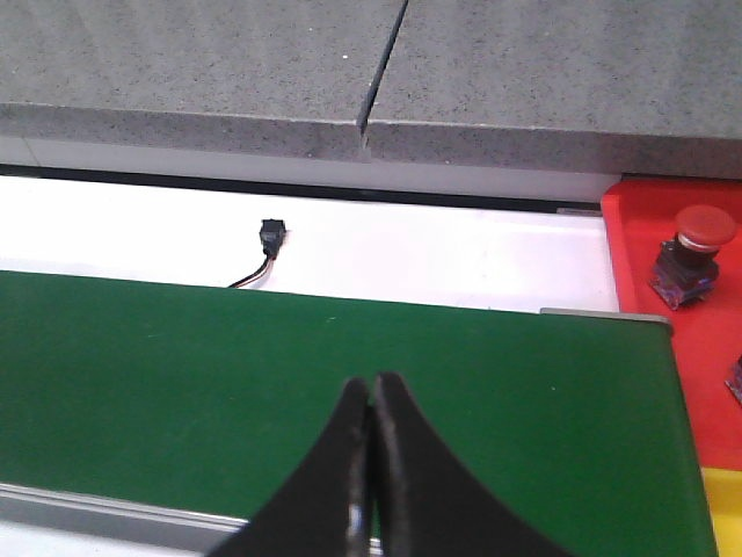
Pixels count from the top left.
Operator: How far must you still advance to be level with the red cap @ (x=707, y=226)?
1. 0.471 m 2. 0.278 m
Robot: 2
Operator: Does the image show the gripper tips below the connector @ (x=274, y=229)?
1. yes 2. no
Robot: 1
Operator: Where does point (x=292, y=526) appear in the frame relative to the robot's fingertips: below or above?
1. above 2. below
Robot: 2
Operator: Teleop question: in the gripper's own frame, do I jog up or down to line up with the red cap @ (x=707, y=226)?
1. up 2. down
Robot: 2
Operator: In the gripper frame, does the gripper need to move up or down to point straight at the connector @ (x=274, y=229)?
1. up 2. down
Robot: 2
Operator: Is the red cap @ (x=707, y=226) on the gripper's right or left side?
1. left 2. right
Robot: 2
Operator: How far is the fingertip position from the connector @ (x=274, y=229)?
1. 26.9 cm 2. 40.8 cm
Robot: 2
